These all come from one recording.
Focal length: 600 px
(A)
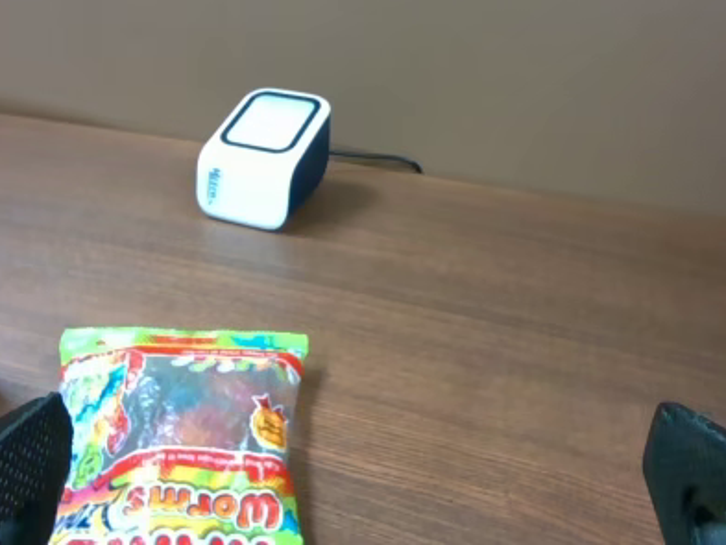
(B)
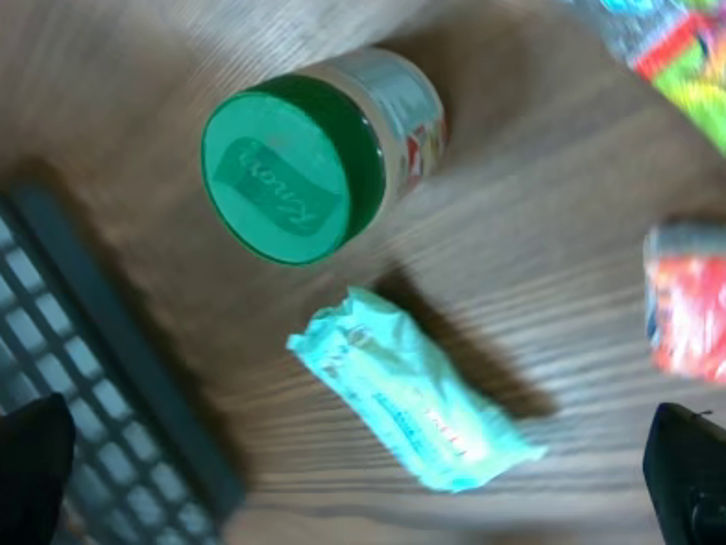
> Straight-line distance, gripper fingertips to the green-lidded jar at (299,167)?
12.0 cm
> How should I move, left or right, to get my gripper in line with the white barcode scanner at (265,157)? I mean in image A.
Left
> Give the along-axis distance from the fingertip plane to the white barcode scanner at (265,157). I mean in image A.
39.9 cm
